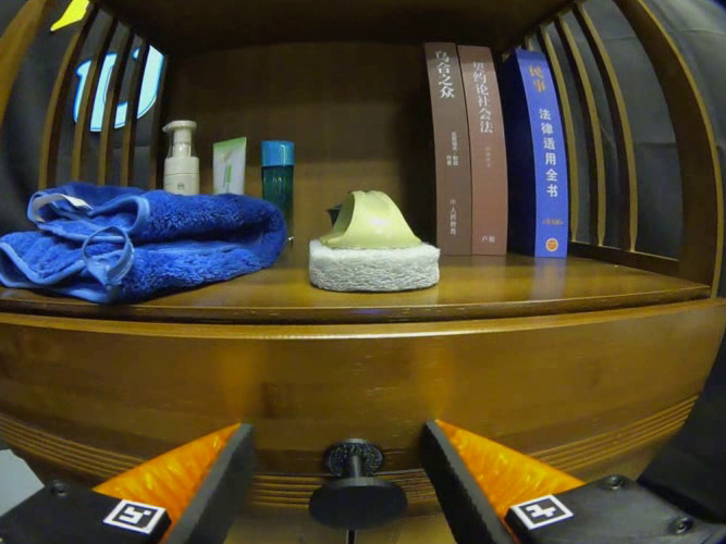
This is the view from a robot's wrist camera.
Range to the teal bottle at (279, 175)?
37.1 centimetres

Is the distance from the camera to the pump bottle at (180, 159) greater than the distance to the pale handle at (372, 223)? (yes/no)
Yes

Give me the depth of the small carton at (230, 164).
36.7 centimetres

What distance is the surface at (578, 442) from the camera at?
13.8 centimetres

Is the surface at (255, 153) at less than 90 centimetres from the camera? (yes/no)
Yes

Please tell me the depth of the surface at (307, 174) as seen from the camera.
46.6 centimetres

